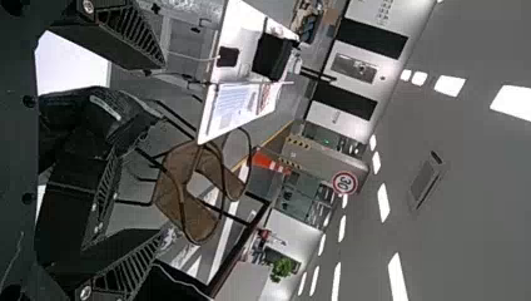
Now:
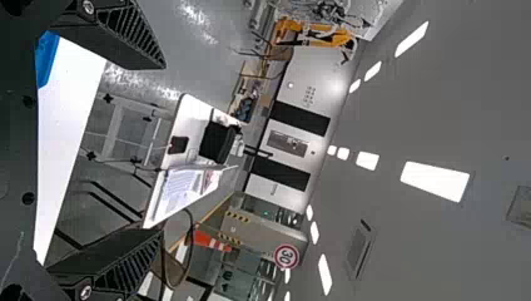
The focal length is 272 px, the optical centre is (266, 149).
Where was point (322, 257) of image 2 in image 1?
[382, 186]
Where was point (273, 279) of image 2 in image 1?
[331, 203]
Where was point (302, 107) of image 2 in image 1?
[375, 24]
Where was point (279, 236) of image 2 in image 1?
[339, 164]
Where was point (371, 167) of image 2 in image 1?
[453, 93]
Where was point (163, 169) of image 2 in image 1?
[213, 83]
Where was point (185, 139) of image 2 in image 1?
[236, 52]
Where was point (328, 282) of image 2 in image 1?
[386, 210]
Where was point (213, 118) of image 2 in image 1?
[267, 29]
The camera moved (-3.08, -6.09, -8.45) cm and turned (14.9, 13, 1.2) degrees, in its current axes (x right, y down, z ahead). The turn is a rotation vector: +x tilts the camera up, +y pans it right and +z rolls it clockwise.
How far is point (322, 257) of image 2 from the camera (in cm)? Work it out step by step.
Same point in image 1: (382, 186)
Lens distortion: small
Corrected for the turn = (382, 186) rotated by (-14.9, -13, -1.2) degrees = (321, 255)
Disparity in y = 255 - 257 = -2 px, too small to triangulate
Depth ≈ 571.8 cm
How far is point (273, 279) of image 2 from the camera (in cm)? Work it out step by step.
Same point in image 1: (331, 203)
Lens distortion: small
Corrected for the turn = (331, 203) rotated by (-14.9, -13, -1.2) degrees = (273, 279)
Disparity in x = 273 - 273 = 0 px, too small to triangulate
Depth ≈ 985.9 cm
